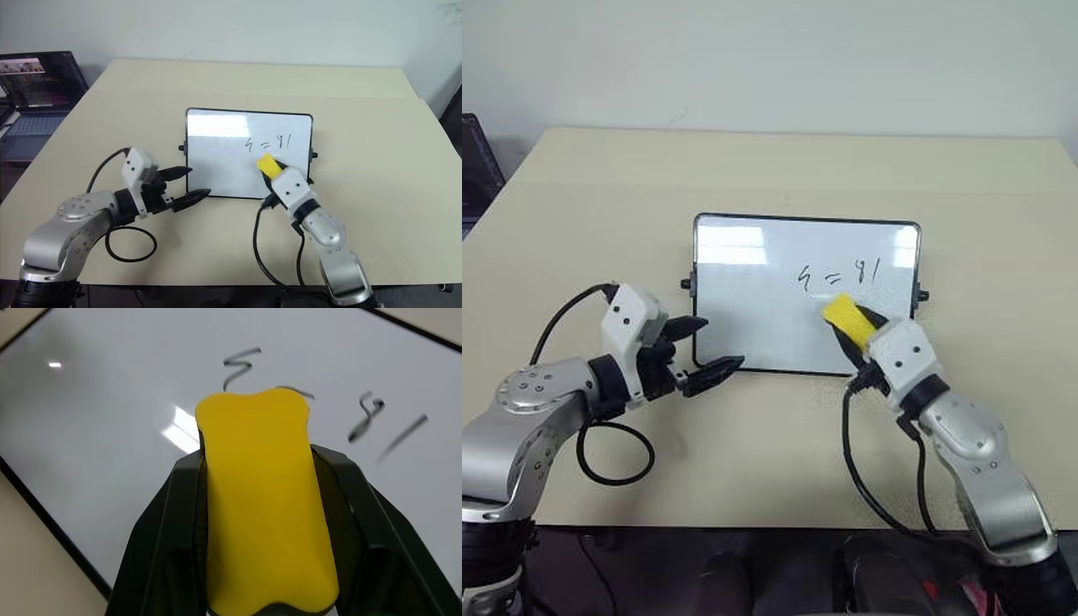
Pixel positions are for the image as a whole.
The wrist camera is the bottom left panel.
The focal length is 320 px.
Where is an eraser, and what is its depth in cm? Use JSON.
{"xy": [262, 495], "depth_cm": 8.4}
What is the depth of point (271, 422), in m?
0.096
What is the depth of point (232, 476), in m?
0.087
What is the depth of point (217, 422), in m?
0.097
